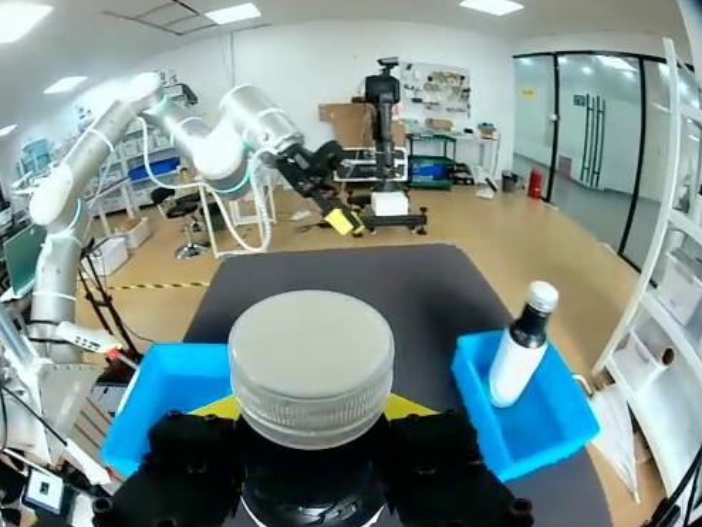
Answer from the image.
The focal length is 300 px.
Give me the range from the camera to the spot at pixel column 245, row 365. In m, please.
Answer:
0.069
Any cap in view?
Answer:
yes
